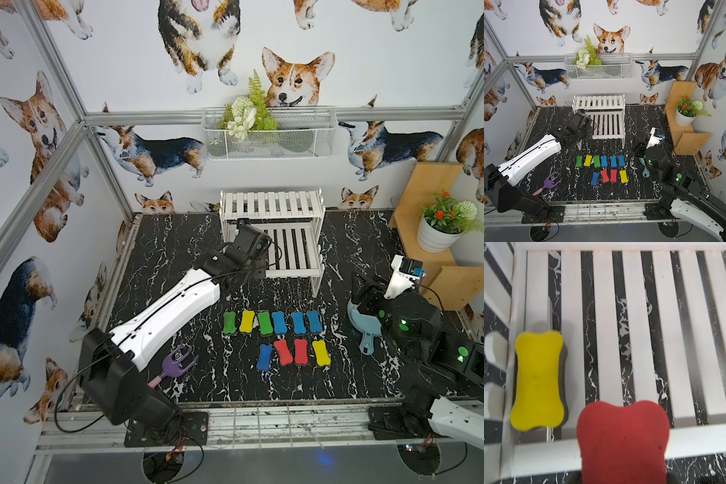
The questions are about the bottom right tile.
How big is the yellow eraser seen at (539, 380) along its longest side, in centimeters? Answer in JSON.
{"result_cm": 6.8}
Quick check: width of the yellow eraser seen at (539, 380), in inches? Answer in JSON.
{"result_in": 1.5}
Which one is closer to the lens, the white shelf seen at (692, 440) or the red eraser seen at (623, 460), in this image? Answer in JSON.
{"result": "red eraser"}
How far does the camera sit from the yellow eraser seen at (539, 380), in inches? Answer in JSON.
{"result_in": 6.4}
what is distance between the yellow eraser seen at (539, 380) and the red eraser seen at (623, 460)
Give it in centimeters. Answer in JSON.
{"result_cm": 9.9}
